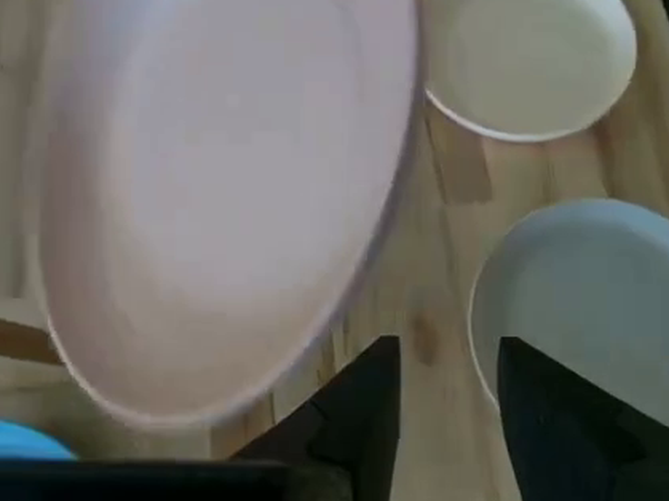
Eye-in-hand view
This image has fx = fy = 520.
What is the distance between the camera and the peach-pink plate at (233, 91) (mm)? A rough figure will do. Number only. Answer: 190
How far is the peach-pink plate displaced sideways from the gripper fingers (mm)? A rough figure will do. Number only. Use signs: + is right. Answer: -75
Which vertical way does the arm shift, in its camera's picture, to aim straight at the peach-pink plate? Answer: up
